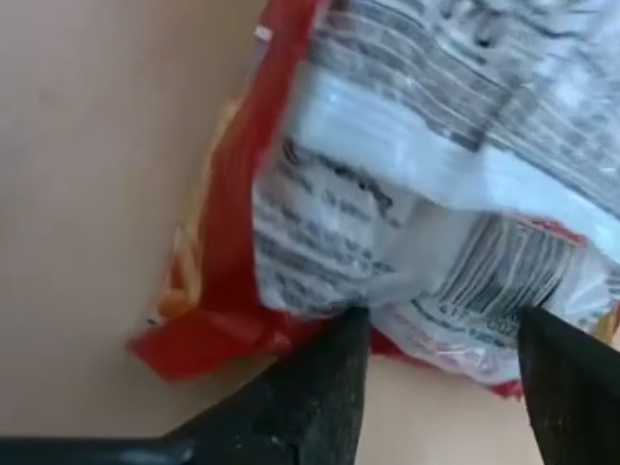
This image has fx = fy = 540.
the wrapper at pixel (444, 329) camera depth: 4 inches
